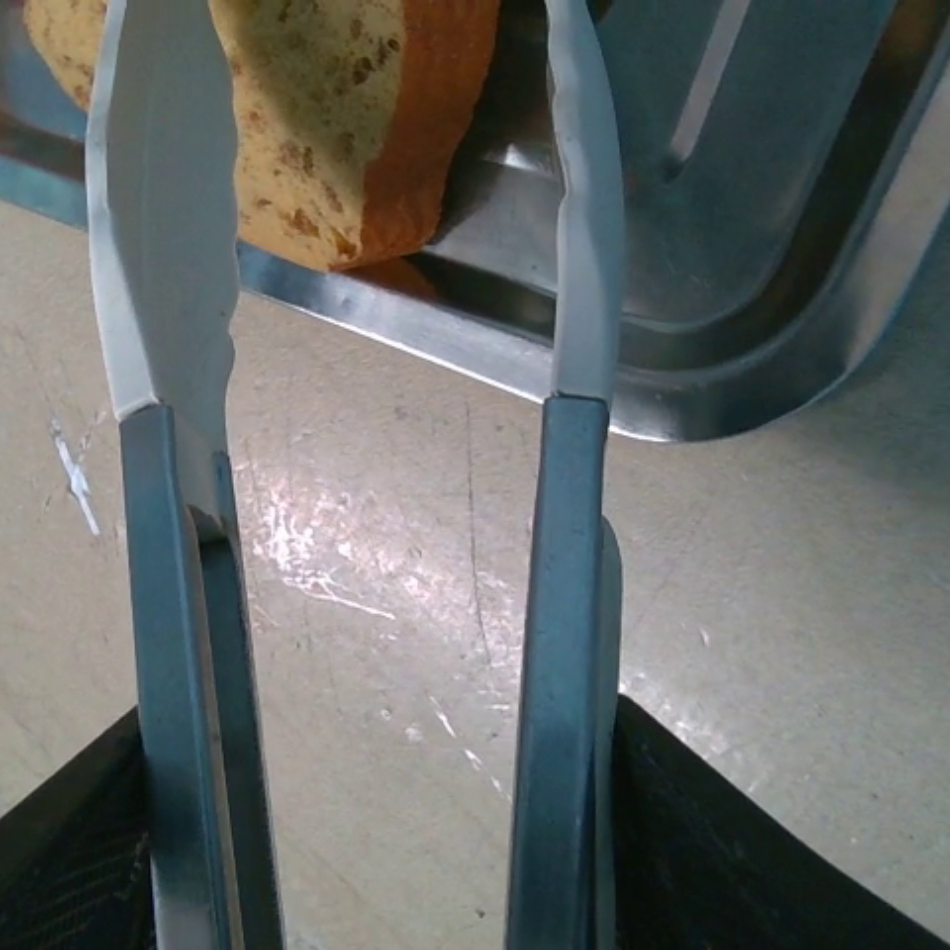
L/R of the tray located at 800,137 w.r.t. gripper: Right
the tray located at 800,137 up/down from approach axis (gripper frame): Up 6.3 cm
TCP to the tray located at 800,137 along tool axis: 7.5 cm
